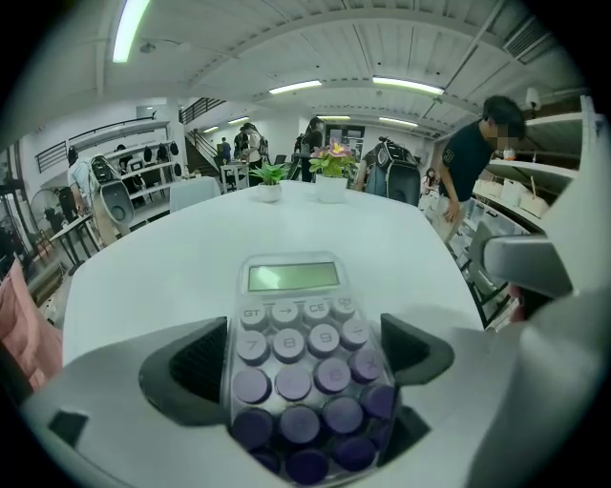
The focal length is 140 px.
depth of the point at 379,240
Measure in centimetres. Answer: ~23.1 centimetres
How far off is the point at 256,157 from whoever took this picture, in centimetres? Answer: ~254.2 centimetres
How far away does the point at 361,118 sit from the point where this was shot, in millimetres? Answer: ~3949 millimetres
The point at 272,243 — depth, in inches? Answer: ~8.0 inches
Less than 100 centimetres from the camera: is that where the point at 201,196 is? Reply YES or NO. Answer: NO
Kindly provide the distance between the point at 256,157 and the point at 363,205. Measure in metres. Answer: ~2.934 metres
